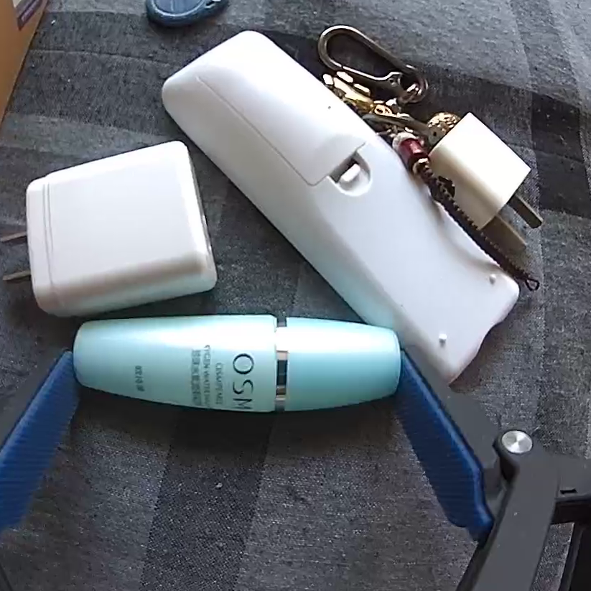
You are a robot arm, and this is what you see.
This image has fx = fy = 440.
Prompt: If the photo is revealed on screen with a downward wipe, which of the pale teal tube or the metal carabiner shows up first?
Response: The metal carabiner

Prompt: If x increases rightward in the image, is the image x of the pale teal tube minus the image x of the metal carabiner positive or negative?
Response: Negative

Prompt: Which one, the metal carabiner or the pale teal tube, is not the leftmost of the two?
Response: The metal carabiner

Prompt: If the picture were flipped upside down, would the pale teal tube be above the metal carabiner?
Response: Yes

